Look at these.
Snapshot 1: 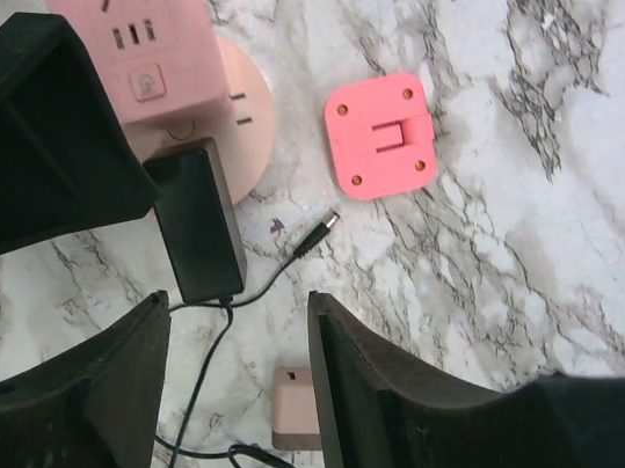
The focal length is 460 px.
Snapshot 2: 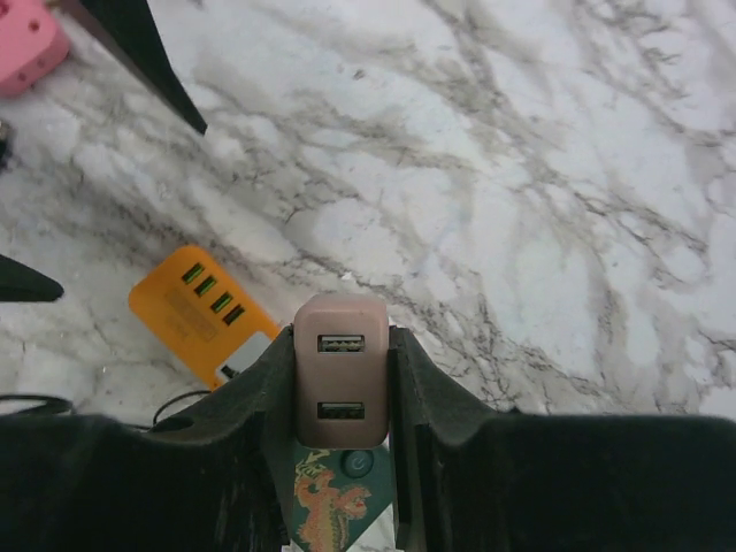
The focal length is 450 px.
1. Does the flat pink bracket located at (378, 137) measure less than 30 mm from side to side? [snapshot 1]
nope
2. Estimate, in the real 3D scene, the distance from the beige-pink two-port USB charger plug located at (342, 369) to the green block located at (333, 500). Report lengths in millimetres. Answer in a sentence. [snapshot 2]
It comes to 108 mm.
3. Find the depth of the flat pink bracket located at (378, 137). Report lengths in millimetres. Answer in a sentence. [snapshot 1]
The flat pink bracket located at (378, 137) sits about 253 mm away.
